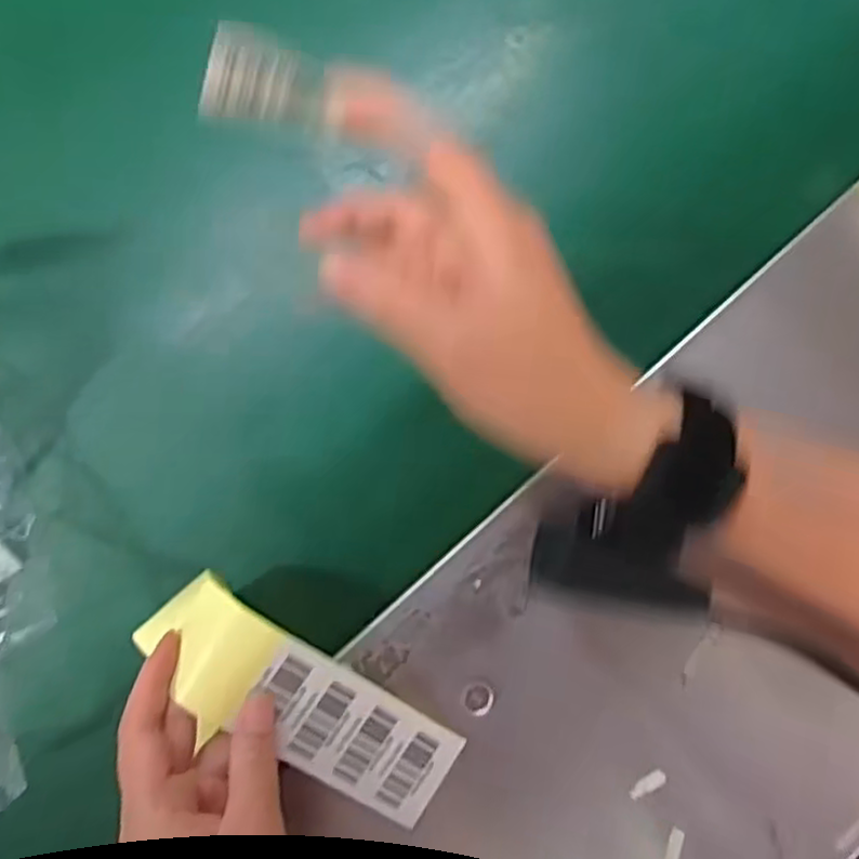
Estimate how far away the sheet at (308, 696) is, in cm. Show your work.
Opposite edges: (140, 624), (425, 809)
Physical size ≈ 16.2 cm
Apparent size = √((425 - 140)² + (809 - 624)²) = 340 px
Focal length ≈ 770 px
Distance from the camera = focal length · physical size / apparent size = 770 · 16.2 / 340 = 36.7 cm
